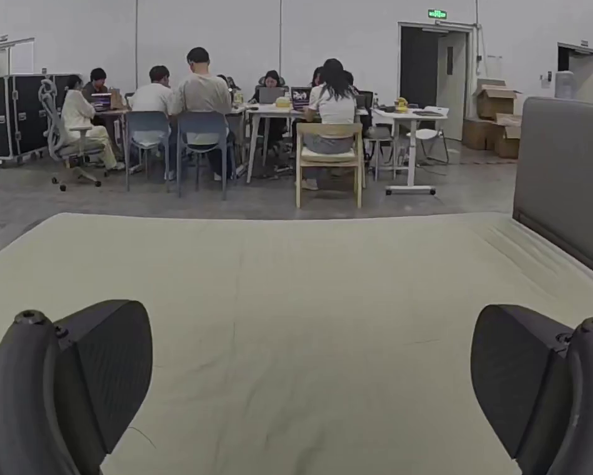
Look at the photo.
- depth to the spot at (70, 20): 4.84 meters
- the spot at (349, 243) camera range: 1.22 meters
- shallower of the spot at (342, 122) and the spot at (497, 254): the spot at (497, 254)
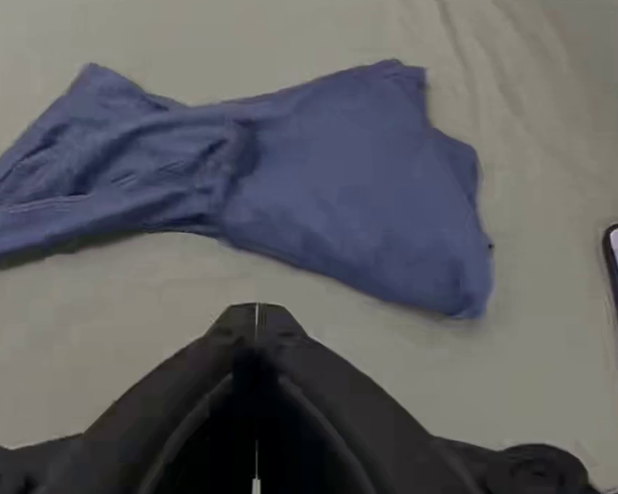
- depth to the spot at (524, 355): 0.26 meters
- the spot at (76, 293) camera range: 0.34 meters
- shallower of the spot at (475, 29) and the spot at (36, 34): the spot at (475, 29)
